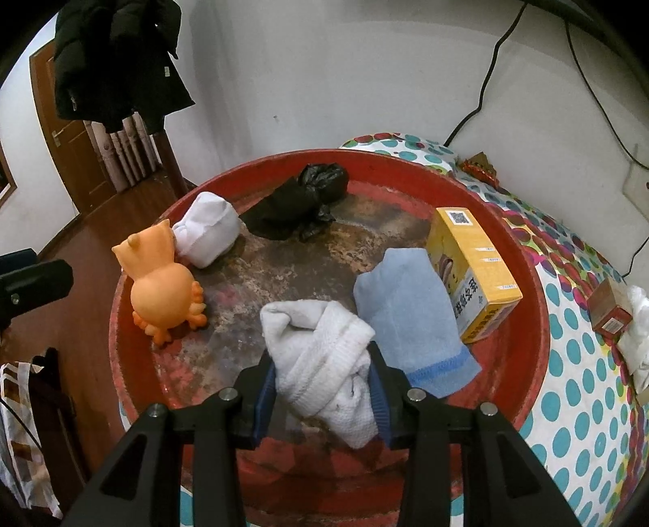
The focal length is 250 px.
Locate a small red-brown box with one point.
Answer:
(609, 312)

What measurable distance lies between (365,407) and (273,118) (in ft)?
2.242

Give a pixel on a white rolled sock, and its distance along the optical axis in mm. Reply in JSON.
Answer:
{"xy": [207, 227], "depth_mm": 176}

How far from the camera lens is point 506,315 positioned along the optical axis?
123 mm

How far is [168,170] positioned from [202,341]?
0.949 m

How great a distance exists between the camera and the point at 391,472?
10.0 cm

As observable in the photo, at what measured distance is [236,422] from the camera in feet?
0.220

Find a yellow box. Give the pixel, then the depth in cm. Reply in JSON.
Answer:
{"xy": [471, 260], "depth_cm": 12.9}

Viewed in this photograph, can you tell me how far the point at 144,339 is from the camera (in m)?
0.147

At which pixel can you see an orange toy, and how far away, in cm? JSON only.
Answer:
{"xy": [162, 284], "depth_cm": 13.7}

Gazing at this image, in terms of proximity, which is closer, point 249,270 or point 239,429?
point 239,429

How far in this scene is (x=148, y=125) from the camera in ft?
1.621

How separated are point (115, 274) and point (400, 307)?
1.551m

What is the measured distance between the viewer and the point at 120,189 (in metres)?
1.704

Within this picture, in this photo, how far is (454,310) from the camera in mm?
146

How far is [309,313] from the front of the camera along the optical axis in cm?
11.1

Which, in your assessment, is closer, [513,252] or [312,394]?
[312,394]

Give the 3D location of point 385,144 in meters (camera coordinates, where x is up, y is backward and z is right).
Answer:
(0.186, -0.300, 0.089)

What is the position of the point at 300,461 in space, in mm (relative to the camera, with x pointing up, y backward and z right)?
(-99, -109, -11)

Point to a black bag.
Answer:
(308, 195)

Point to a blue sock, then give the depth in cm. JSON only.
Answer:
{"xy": [410, 308], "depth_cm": 12.7}

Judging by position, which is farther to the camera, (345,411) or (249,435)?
(345,411)

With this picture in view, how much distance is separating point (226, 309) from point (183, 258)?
0.062 meters
